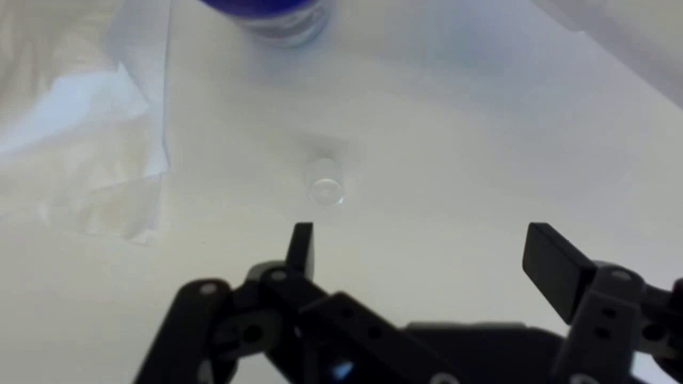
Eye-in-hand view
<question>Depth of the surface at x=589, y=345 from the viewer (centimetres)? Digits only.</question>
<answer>7.9</answer>
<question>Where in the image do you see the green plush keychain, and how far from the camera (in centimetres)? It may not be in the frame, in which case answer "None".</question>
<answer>None</answer>
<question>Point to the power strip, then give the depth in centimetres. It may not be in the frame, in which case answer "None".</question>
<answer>None</answer>
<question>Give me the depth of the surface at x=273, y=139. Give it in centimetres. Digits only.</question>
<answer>23.6</answer>
